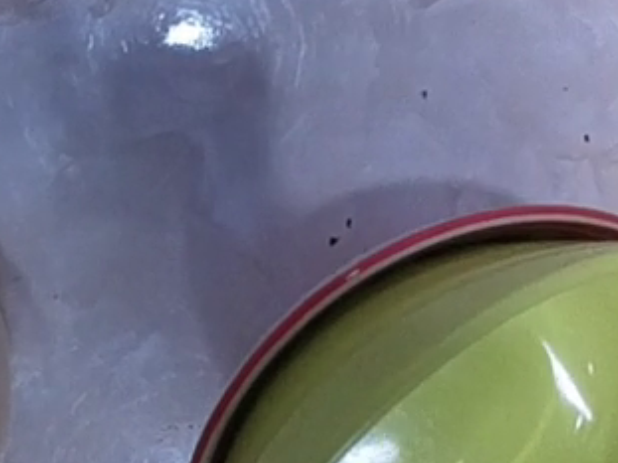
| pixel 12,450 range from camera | 159 mm |
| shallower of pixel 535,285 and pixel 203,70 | pixel 535,285 |
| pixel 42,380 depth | 156 mm |
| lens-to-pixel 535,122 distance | 163 mm |
